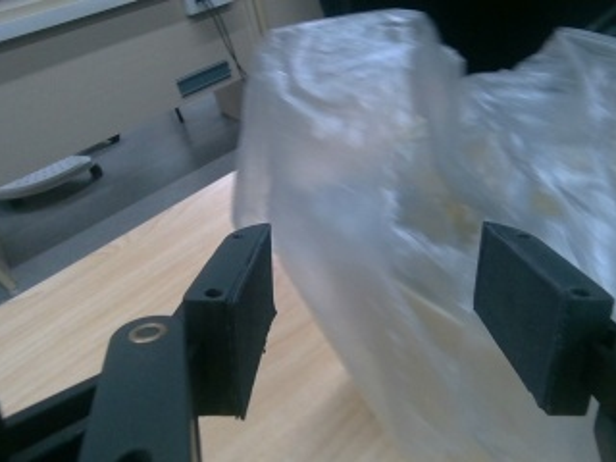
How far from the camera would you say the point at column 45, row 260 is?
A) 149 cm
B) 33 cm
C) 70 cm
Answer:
A
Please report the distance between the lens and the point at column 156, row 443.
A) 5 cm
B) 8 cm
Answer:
A
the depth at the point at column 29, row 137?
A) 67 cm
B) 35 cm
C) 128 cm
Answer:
C
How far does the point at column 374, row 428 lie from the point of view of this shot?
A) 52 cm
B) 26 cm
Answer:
B
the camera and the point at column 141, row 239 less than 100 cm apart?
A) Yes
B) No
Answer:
A
